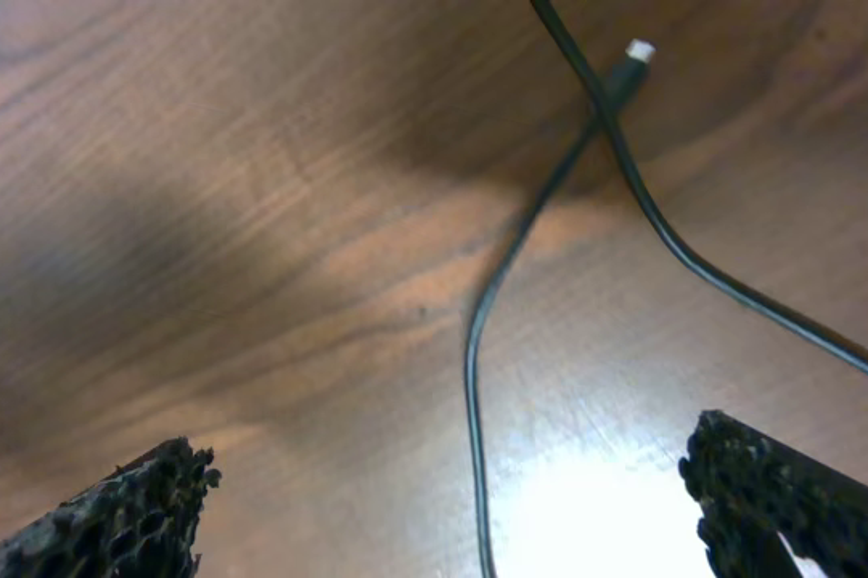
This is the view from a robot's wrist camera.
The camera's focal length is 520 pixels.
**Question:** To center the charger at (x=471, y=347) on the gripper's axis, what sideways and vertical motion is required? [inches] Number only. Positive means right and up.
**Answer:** (0.7, -1.6)

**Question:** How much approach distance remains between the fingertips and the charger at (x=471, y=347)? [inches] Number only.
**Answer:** 4.4

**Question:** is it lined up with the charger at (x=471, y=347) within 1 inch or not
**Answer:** no

